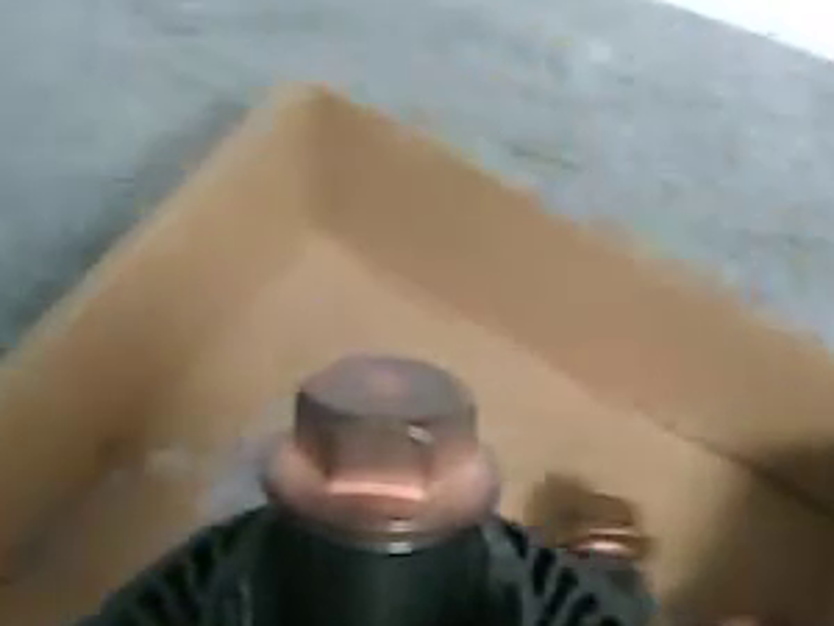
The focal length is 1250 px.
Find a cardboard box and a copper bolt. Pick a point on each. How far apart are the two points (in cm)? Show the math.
Cardboard box: pixel (804, 491), depth: about 26.7 cm
Copper bolt: pixel (385, 463), depth: about 11.0 cm
Gap across the image: about 8.5 cm
Depth gap = 26.7 - 11.0 = 15.7 cm
Distance = sqrt(gap across the image^2 + depth gap^2) = sqrt(8.5^2 + 15.7^2) = 17.9 cm
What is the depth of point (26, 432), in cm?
22.7
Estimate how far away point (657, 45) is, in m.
0.371
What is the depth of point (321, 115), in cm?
25.9
